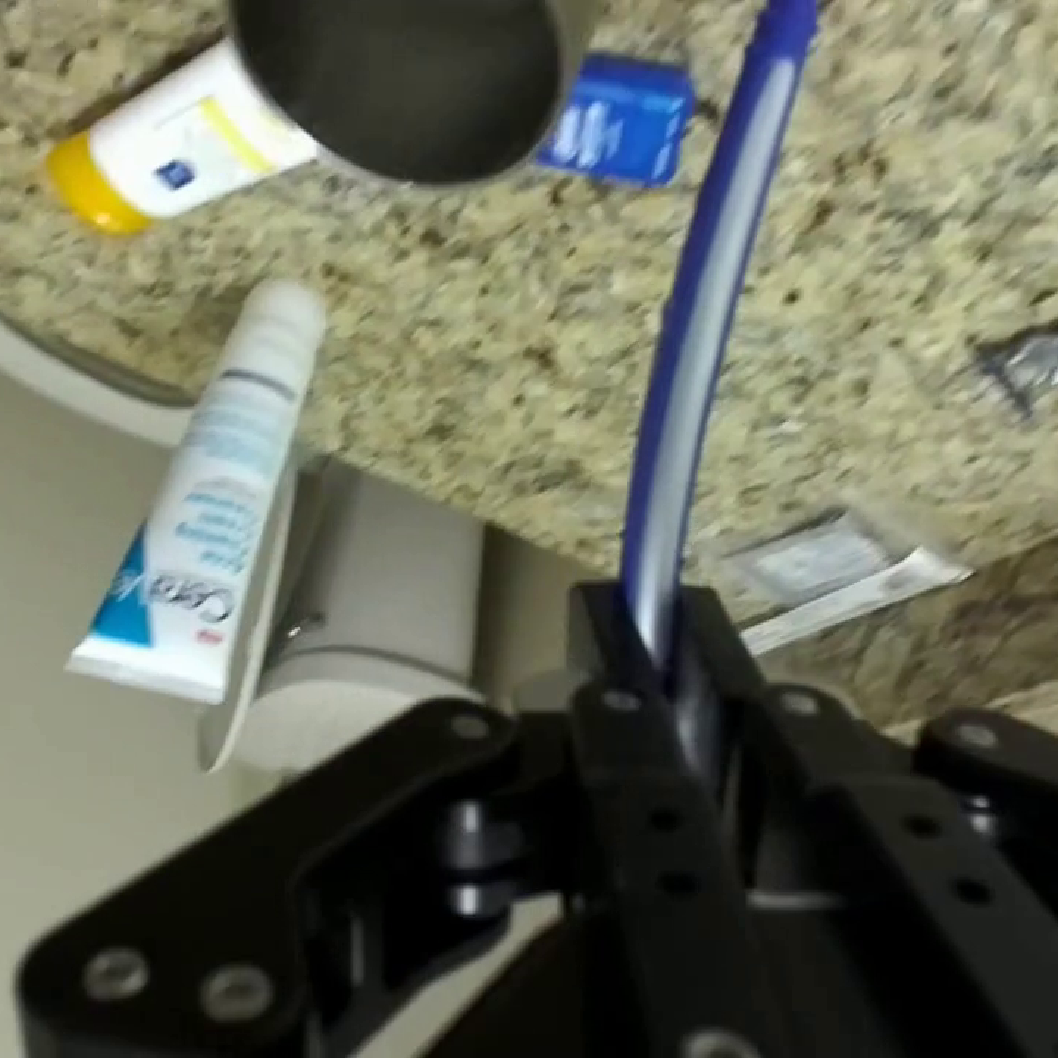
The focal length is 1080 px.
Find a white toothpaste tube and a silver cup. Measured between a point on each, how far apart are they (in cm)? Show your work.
White toothpaste tube: at (159, 644), depth: about 40.8 cm
Silver cup: at (420, 83), depth: about 26.8 cm
Offset in the image plane: about 18.6 cm
Depth offset = 40.8 - 26.8 = 14.0 cm
Straight-line distance = sqrt(offset in the image plane^2 + depth offset^2) = sqrt(18.6^2 + 14.0^2) = 23.3 cm
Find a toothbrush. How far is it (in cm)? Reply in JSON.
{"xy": [1033, 362], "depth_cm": 42.3}
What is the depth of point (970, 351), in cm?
42.7
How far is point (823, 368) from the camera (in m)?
0.453
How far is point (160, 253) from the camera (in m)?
0.486
